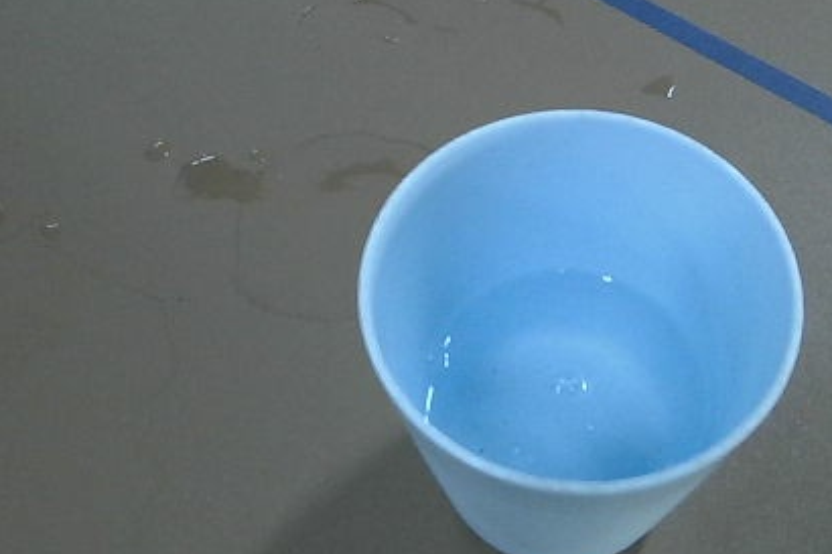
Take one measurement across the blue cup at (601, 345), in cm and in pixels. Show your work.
Actual size: about 7.5 cm
Opposite edges: (422, 162), (717, 464)
Size in the image = sqrt((717 - 422)^2 + (464 - 162)^2) = 422 px
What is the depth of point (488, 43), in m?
0.312
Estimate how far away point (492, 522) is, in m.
0.188
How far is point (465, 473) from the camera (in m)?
0.157
